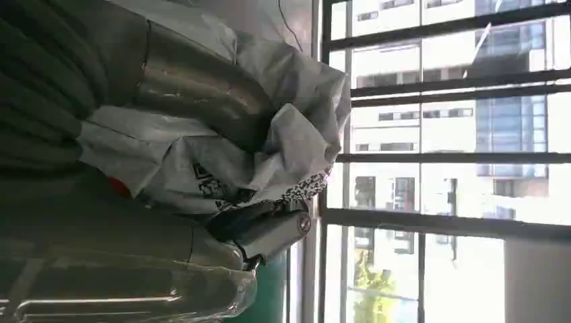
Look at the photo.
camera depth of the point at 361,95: 2.269 meters
